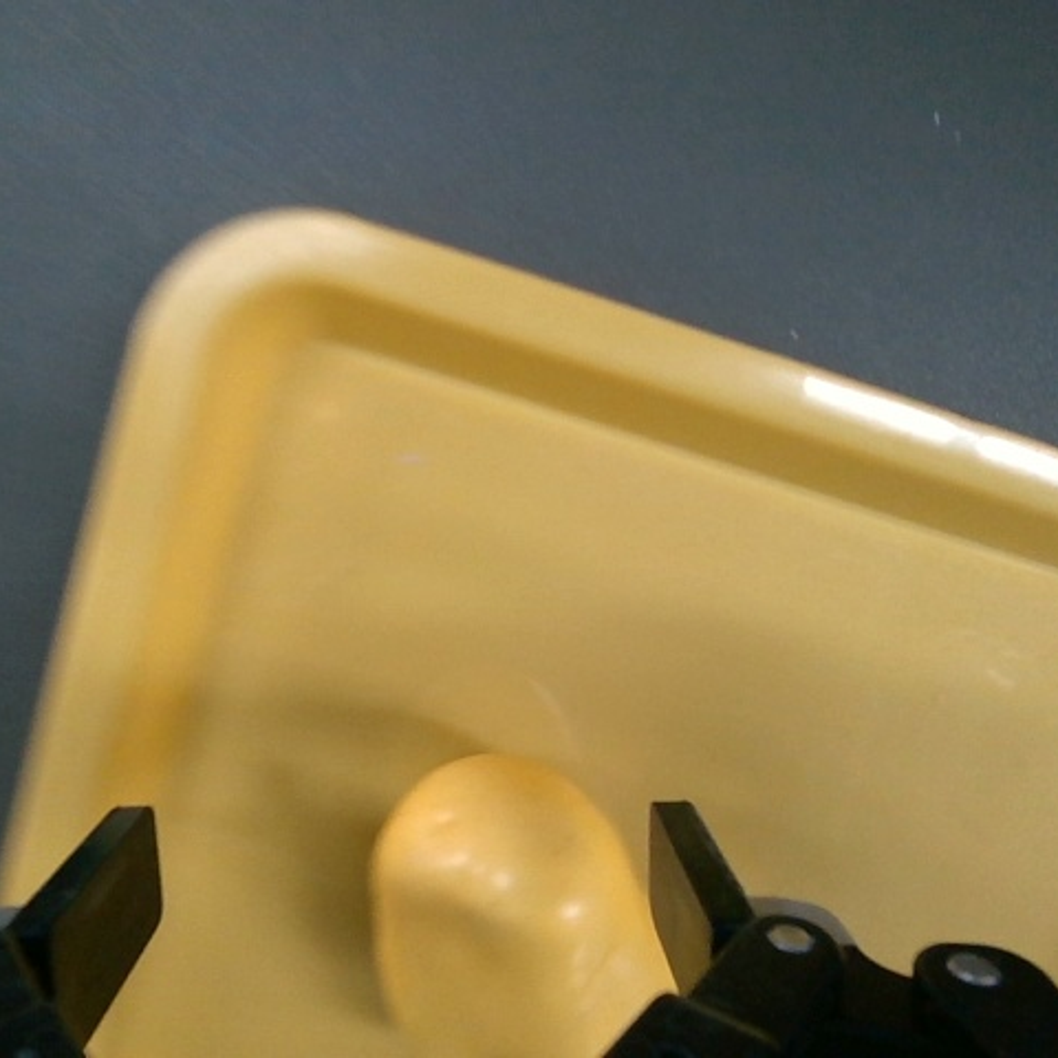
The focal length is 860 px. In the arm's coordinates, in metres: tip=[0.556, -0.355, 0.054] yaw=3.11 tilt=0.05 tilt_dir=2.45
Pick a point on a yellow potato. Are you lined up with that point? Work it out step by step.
Yellow potato: pixel (508, 891)
Where the gripper would land: (410, 801)
Error right in the image: about 0.020 m
Error up in the image: about -0.011 m
Image right, in the arm's axes = (cos(yaw), sin(yaw)) = (cos(3.11), sin(3.11)) = (-1.000, 0.032)
Image up, in the arm's axes = (-sin(yaw), cos(yaw)) = (-0.032, -1.000)
Move = error right * image right + error up * image up = 0.020 * (-1.000, 0.032) + (-0.011) * (-0.032, -1.000) = (-0.020, 0.012) m
Target = tip + move = (0.556, -0.355) + (-0.020, 0.012) = (0.536, -0.343) m
Distance to move = sqrt((-0.020)^2 + 0.012^2) = 0.023 m
Lined up (within 0.02 m)? 0.023 >= 0.02, so no
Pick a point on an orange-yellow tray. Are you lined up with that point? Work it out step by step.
Orange-yellow tray: pixel (413, 552)
Where the gripper would land: (410, 801)
Error right in the image: about 0.002 m
Error up in the image: about 0.053 m
Image right, in the arm's axes = (cos(yaw), sin(yaw)) = (cos(3.11), sin(3.11)) = (-1.000, 0.032)
Image up, in the arm's axes = (-sin(yaw), cos(yaw)) = (-0.032, -1.000)
Move = error right * image right + error up * image up = 0.002 * (-1.000, 0.032) + 0.053 * (-0.032, -1.000) = (-0.004, -0.053) m
Target = tip + move = (0.556, -0.355) + (-0.004, -0.053) = (0.552, -0.408) m
Distance to move = sqrt((-0.004)^2 + (-0.053)^2) = 0.053 m
Lined up (within 0.02 m)? 0.053 >= 0.02, so no
